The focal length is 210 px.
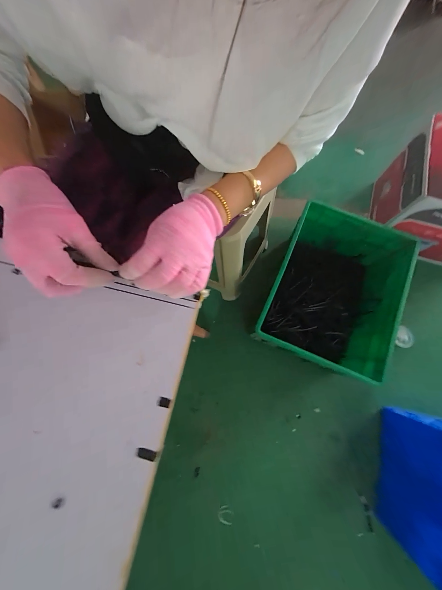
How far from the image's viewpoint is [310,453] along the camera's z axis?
85.8 cm

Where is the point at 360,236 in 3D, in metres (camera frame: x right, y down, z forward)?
(0.566, -0.235, 0.845)

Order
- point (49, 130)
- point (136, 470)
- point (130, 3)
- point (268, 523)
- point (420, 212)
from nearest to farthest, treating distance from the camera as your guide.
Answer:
point (130, 3) → point (49, 130) → point (136, 470) → point (420, 212) → point (268, 523)

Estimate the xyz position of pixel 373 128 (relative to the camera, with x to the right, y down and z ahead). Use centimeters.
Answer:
(91.2, -99.1, 124.7)

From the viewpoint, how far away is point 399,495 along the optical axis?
27.07 inches

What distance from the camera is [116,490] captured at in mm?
430

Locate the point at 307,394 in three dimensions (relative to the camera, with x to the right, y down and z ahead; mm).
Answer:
(379, 434, 915)

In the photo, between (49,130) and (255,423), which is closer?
(49,130)

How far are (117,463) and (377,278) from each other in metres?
0.992

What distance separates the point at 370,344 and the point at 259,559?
0.933 meters

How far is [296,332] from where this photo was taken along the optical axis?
847 mm

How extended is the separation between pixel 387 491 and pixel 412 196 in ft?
3.441

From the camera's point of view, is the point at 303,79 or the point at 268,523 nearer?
the point at 303,79

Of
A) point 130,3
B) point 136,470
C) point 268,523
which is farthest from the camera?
point 268,523

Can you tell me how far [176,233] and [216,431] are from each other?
3.688ft

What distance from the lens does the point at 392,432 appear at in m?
0.801

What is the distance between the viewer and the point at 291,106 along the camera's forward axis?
0.204m

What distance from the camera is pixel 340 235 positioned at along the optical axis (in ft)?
2.879

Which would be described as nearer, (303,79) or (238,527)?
(303,79)

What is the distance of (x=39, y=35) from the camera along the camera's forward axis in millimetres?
215

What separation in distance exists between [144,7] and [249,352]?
43.59 inches

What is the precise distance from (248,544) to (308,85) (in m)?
1.366

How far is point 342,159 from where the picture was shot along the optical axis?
1320mm
